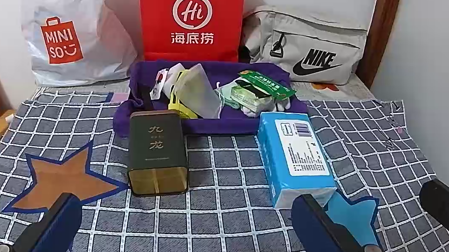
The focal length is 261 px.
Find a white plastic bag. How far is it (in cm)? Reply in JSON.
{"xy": [68, 27], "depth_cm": 44.9}
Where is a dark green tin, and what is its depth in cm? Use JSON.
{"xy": [156, 153], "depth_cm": 34.4}
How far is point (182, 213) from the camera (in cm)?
34.0
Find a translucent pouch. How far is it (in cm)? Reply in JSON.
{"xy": [197, 92], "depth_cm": 47.9}
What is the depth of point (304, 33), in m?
0.56
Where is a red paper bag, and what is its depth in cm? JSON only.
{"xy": [191, 15], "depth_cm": 53.7}
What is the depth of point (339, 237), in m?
0.07
